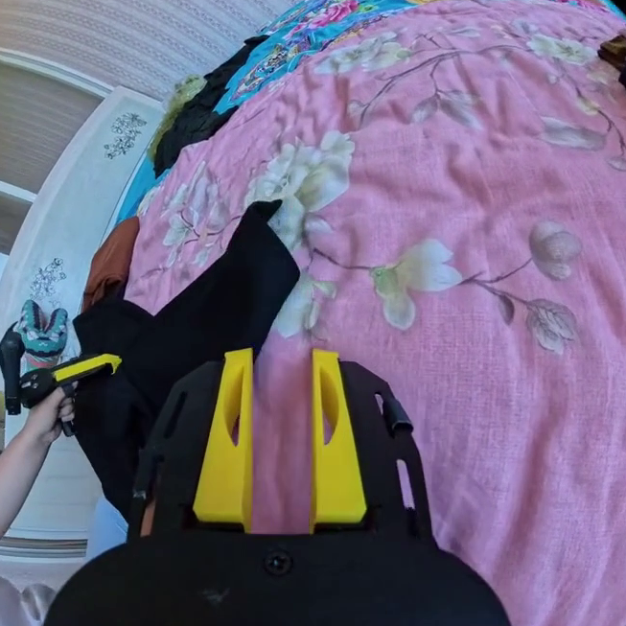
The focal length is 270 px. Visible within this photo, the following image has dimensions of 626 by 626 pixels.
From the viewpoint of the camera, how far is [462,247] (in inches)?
5.28

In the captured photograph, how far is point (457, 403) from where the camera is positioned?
108mm

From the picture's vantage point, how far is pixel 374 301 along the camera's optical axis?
0.152 metres

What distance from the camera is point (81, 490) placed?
86.3 cm

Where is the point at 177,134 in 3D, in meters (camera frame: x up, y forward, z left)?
(0.605, 0.723, 0.417)

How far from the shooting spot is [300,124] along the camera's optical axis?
11.34 inches

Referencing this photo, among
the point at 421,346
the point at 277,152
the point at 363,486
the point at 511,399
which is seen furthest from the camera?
the point at 277,152

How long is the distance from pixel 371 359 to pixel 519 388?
7.3 cm

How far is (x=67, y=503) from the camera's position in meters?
0.779

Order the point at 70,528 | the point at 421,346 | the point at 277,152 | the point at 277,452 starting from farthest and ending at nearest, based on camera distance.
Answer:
the point at 70,528, the point at 277,152, the point at 277,452, the point at 421,346

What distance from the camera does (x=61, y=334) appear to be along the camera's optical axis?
22.81 inches

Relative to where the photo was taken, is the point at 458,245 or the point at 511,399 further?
the point at 458,245

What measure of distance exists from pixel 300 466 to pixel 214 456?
0.098 metres

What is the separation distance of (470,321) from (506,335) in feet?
0.060

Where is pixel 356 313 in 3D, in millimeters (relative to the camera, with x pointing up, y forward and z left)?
(0, 155, -25)

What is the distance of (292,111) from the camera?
0.311 m

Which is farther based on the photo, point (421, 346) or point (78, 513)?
point (78, 513)

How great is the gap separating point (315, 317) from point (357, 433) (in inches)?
4.08

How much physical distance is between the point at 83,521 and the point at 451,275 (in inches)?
72.56

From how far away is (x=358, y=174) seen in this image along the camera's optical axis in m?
0.202

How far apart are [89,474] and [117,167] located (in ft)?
5.459

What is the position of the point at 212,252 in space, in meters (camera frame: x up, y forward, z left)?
(0.077, 0.317, 0.122)
